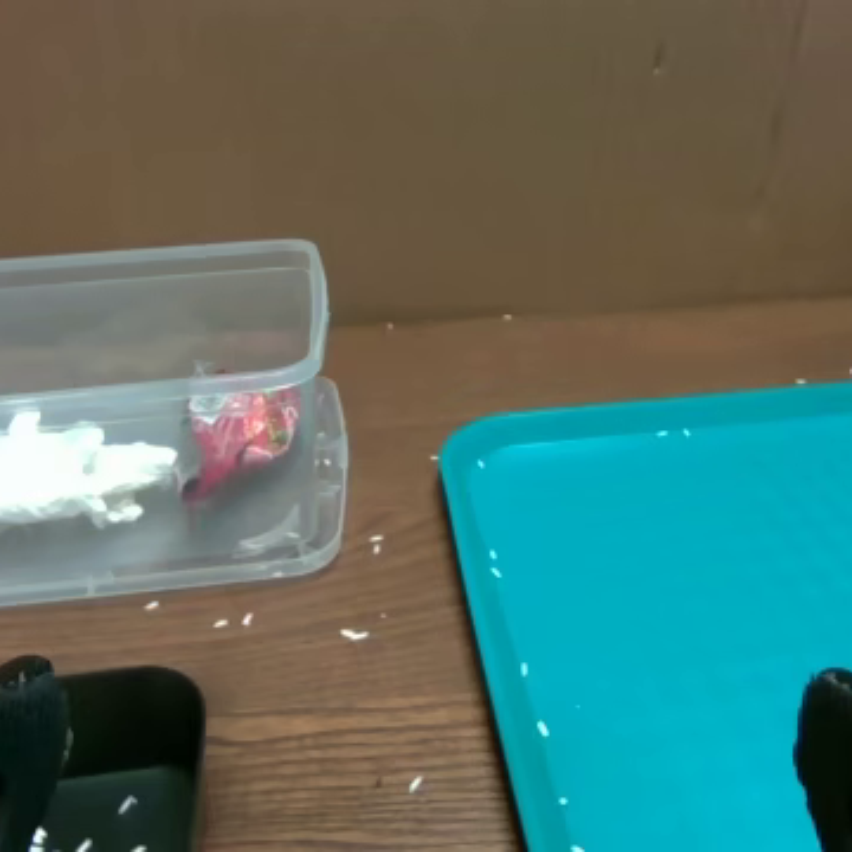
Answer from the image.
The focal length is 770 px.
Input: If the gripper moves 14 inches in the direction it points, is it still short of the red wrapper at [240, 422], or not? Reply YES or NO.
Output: NO
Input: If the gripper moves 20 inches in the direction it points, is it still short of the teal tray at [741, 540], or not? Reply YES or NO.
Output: NO
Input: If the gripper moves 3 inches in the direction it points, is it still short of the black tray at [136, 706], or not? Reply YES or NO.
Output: YES
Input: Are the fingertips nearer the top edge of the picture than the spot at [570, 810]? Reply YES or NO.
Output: YES.
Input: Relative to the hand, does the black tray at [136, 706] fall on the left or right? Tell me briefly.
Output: Looks like left.
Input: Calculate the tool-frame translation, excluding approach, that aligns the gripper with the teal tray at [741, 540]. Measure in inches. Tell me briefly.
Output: Move 5.9 inches right and 5.6 inches down.
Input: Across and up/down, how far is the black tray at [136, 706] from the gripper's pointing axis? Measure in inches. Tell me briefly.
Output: Shift 4.0 inches left and 5.0 inches down.
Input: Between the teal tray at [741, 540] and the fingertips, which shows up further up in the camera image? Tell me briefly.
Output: The teal tray at [741, 540] is further up in the camera image.
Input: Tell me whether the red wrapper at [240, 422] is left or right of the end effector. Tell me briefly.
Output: Hmm, left.
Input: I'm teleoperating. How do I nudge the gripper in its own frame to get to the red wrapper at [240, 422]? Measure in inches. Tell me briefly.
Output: Shift 3.2 inches left, 2.6 inches down and 8.6 inches forward.
